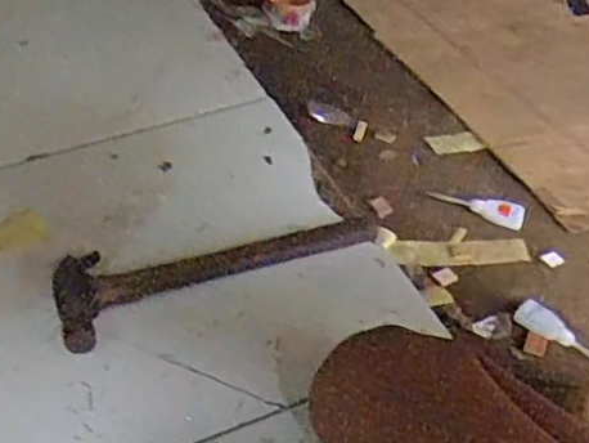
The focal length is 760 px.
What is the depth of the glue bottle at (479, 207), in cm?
93.6
